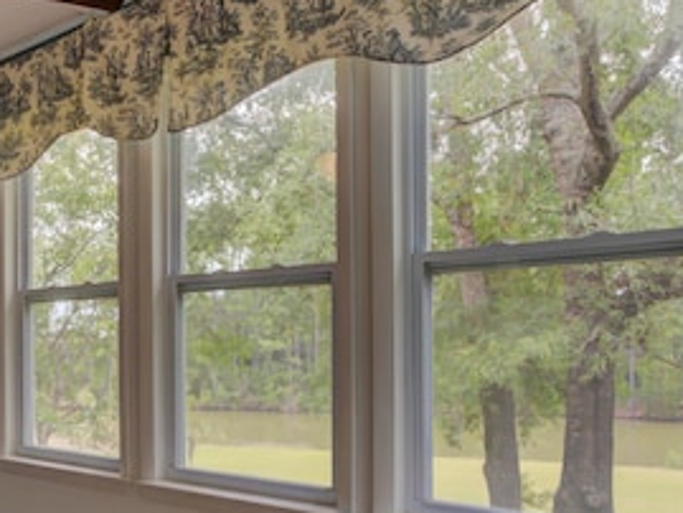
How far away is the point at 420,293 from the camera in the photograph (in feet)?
7.58

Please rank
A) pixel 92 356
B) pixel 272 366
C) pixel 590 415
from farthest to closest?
pixel 92 356
pixel 272 366
pixel 590 415

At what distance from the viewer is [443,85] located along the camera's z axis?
2403 mm

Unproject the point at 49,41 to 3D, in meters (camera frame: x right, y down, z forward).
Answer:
(-1.25, -0.92, 3.09)

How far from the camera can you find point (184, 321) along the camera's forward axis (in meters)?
2.80

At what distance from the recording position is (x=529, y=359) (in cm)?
220

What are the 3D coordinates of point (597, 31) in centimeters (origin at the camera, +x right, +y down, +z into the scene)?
(64, -57, 223)

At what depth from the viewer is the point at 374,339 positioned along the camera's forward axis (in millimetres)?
2303

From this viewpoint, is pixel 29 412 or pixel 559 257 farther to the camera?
pixel 29 412

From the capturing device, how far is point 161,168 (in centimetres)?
285

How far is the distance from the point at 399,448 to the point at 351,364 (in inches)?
11.4

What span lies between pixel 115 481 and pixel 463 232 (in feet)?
5.42

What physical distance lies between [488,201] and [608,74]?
1.38ft

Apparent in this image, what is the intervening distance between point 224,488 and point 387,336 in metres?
0.88

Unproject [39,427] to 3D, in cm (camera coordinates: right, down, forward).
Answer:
(-142, 81, 322)

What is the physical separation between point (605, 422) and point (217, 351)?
1301 millimetres

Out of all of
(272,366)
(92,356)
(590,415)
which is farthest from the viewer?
(92,356)

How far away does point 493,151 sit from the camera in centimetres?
231

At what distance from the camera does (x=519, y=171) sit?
7.42 feet

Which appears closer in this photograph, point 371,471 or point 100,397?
point 371,471

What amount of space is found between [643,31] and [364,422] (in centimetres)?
127

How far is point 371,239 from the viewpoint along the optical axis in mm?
2348
